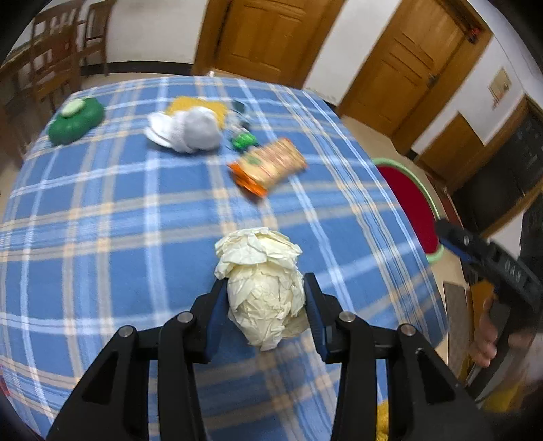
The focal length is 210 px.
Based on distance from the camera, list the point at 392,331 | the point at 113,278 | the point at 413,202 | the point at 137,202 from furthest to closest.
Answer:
the point at 413,202
the point at 137,202
the point at 113,278
the point at 392,331

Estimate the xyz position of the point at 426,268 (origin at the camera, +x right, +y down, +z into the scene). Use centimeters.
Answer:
(22.9, 6.4, 23.5)

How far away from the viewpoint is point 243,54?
4.848ft

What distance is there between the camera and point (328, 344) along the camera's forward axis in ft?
0.214

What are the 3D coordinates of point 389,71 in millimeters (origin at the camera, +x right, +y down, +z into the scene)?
(1165, -1475, 1356)

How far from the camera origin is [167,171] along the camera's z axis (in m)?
0.189

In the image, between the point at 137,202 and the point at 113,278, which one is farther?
the point at 137,202

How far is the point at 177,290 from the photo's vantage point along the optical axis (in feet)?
0.457

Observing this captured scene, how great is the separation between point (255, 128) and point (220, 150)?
7.5cm

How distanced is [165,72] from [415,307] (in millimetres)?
2222

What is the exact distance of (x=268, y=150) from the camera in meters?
0.217

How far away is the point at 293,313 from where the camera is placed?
0.327 ft

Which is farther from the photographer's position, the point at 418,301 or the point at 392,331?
the point at 418,301

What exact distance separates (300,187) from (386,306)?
0.164 meters

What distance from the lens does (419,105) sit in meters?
1.551

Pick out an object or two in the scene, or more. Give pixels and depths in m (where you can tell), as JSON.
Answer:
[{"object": "crumpled cream ball", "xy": [263, 288], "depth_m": 0.098}, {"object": "green container", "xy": [76, 119]}, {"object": "blue plaid tablecloth", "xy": [102, 237], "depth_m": 0.136}, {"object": "orange snack packet", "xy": [272, 165], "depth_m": 0.206}]

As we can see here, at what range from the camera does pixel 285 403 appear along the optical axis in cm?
11.4

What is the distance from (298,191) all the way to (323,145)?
0.400 ft
